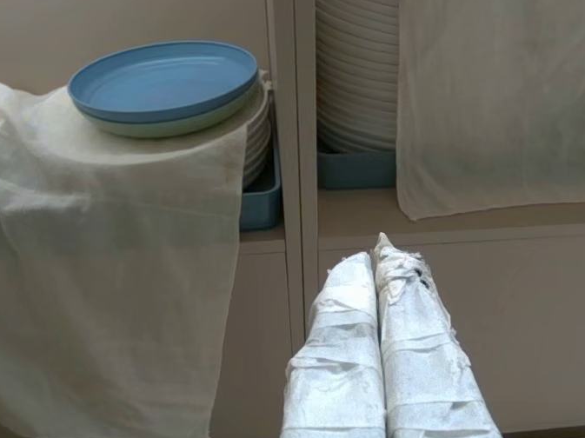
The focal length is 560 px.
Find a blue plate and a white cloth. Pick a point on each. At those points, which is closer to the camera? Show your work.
Blue plate: at (157, 82), depth ≈ 60.5 cm
White cloth: at (3, 241), depth ≈ 50.9 cm
Comparison: 50.9 < 60.5
Answer: white cloth
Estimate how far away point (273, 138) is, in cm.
56.2
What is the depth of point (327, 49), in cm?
55.7
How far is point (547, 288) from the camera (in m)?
0.609
